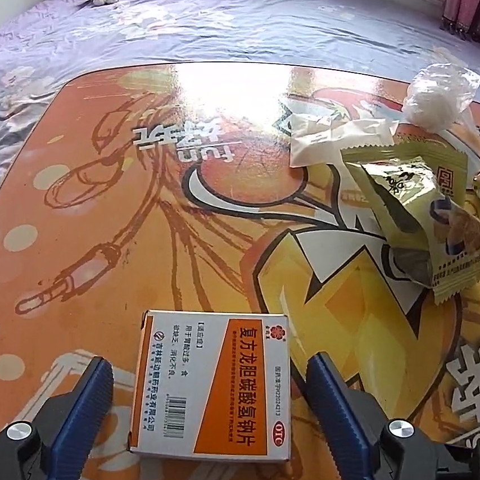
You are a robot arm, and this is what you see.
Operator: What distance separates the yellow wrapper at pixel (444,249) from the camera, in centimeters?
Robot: Approximately 11.2 centimeters
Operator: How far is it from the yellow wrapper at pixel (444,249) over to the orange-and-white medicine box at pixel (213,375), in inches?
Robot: Approximately 3.9 inches
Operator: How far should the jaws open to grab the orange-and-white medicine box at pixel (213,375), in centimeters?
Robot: Approximately 5.0 centimeters
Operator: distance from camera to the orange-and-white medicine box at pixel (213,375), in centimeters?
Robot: Approximately 10.7 centimeters
